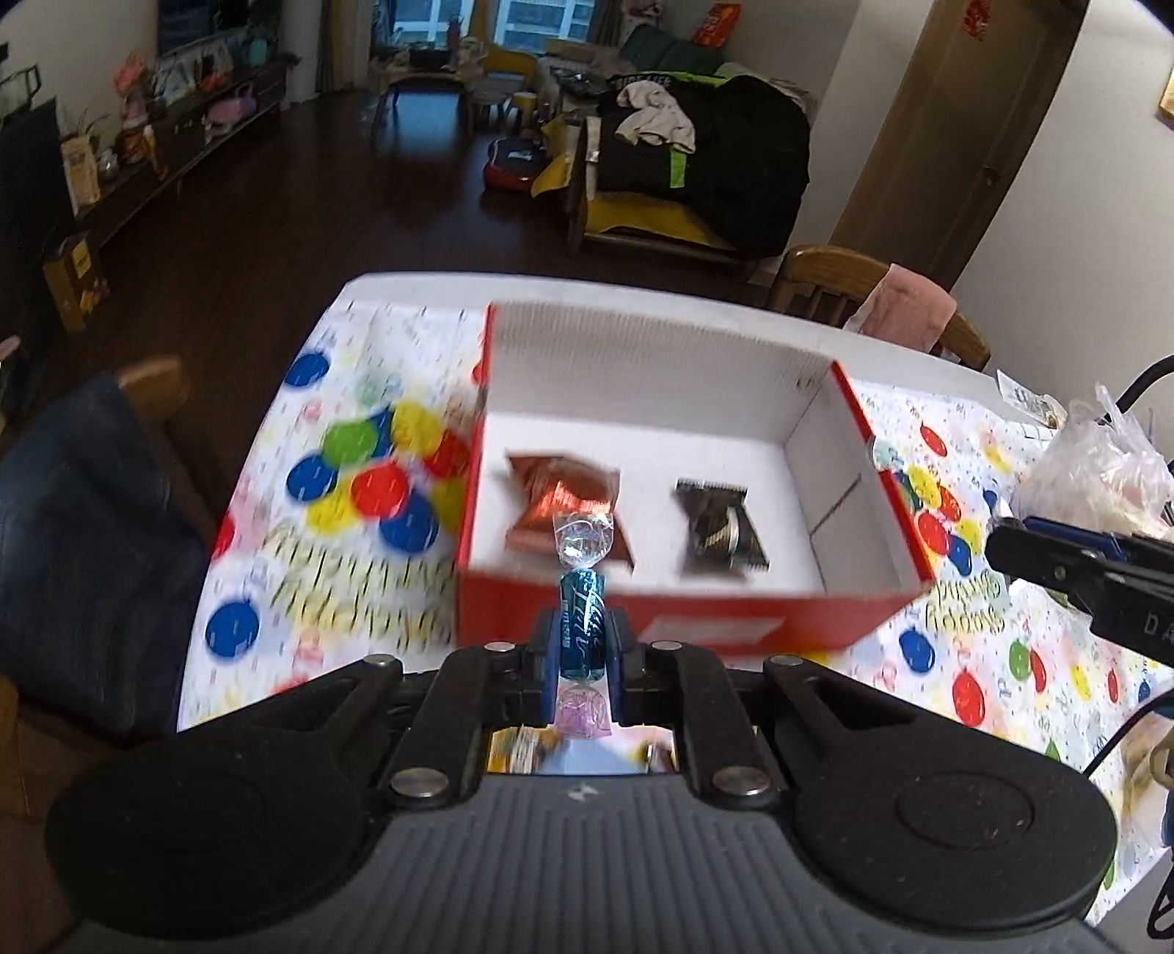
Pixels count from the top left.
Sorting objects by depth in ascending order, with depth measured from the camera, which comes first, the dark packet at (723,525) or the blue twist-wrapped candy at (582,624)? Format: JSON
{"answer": "the blue twist-wrapped candy"}
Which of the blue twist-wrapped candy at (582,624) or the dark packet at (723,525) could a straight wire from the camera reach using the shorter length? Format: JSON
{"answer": "the blue twist-wrapped candy"}
